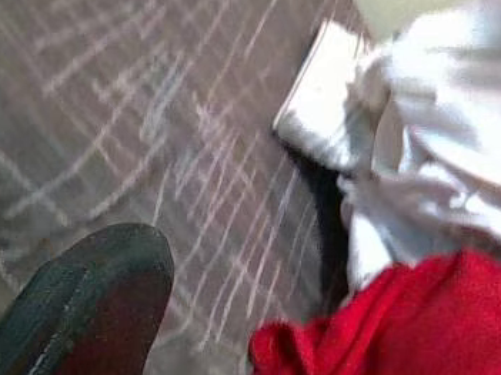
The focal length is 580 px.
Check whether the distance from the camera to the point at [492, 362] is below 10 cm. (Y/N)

N

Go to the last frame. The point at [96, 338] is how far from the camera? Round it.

7 cm

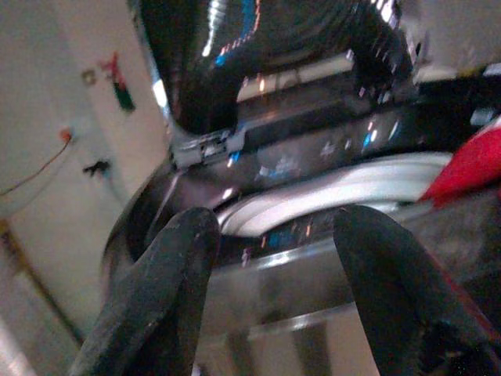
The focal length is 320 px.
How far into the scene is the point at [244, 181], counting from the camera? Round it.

65 cm

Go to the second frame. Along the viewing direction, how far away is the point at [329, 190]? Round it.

67 cm

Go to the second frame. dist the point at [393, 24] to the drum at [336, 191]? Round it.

33 cm

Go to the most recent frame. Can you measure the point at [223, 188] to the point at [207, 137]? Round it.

11 cm

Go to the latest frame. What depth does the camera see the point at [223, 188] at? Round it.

63 cm

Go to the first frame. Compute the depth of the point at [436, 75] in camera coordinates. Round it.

27 cm

